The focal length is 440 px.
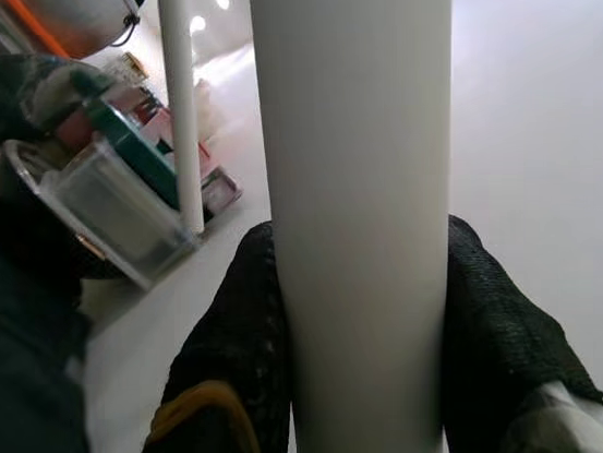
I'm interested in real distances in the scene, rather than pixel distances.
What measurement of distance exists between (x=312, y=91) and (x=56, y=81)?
3.333ft

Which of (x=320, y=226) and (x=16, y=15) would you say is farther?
(x=16, y=15)

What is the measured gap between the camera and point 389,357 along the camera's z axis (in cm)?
6.5

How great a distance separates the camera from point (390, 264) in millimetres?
62

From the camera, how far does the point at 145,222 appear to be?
35.23 inches

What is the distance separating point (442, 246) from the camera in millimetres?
65

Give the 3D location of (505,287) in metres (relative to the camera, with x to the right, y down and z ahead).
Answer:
(0.030, 0.009, 0.064)

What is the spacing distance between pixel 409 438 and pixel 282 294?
1.19 inches

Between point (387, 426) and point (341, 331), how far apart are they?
1.8cm

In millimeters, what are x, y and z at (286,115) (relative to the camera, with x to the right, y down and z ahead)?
(-2, -15, 60)

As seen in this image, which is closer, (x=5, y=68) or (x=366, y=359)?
(x=366, y=359)

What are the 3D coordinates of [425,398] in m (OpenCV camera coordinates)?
(0.020, 0.027, 0.069)

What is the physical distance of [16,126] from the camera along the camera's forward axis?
89.9 cm

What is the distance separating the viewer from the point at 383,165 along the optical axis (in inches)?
2.32

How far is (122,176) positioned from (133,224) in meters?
0.10

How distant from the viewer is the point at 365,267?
62mm

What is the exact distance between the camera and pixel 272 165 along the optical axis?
0.07 meters

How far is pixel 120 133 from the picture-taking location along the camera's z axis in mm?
846

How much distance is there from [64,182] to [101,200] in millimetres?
70

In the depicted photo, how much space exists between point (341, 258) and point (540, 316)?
0.03 m
